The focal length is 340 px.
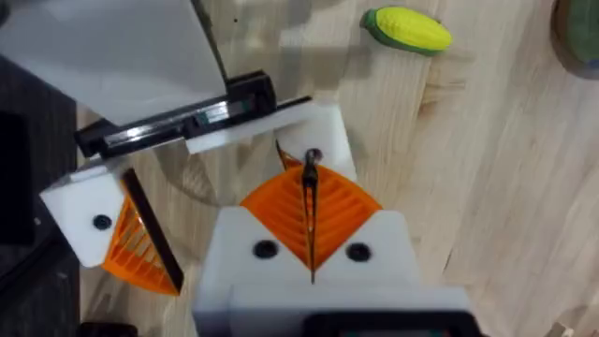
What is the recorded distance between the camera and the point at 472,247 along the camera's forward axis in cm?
43.9

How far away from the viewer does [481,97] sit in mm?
383

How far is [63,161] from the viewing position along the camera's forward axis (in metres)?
1.236

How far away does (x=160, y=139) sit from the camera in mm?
179

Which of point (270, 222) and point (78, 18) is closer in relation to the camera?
point (78, 18)

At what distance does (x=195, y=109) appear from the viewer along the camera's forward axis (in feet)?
0.558

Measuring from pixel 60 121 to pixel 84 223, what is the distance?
4.070 ft

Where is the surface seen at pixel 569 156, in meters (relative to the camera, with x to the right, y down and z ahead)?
(0.321, -0.008, 0.413)

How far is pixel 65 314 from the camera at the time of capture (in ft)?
4.577

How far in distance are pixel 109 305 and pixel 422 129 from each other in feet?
1.418

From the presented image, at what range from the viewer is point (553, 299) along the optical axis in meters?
0.474

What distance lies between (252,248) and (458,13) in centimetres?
33.9

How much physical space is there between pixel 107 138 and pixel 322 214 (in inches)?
4.48

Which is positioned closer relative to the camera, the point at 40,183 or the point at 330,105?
the point at 330,105

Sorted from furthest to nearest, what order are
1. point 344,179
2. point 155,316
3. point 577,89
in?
point 155,316
point 577,89
point 344,179

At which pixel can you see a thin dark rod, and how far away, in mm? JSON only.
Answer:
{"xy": [311, 173], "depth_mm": 181}

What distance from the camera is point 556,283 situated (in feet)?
1.531

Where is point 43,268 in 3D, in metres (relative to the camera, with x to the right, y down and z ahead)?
(-0.225, 0.091, 0.296)
